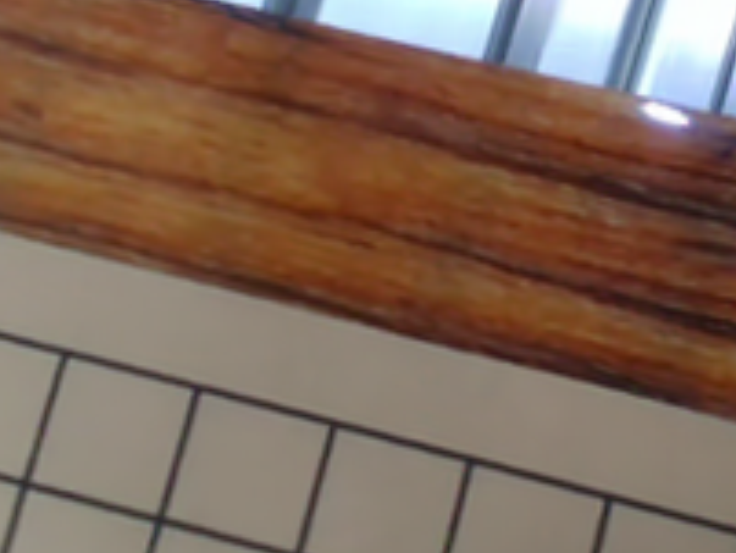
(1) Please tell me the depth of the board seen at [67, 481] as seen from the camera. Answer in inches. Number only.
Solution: 11.0
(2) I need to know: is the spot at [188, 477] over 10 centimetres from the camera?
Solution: yep
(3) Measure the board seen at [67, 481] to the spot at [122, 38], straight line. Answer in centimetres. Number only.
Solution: 7.6
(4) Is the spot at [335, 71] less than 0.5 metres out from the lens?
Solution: yep
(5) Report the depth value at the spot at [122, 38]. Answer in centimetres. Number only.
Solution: 29.1
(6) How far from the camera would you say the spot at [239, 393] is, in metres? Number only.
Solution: 0.278
